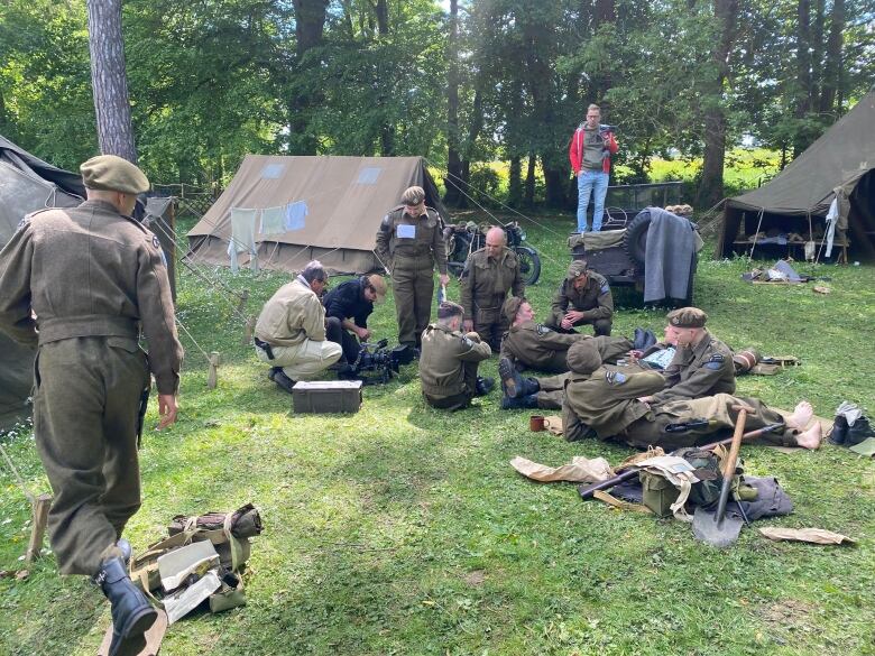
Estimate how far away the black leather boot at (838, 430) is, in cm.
468.8
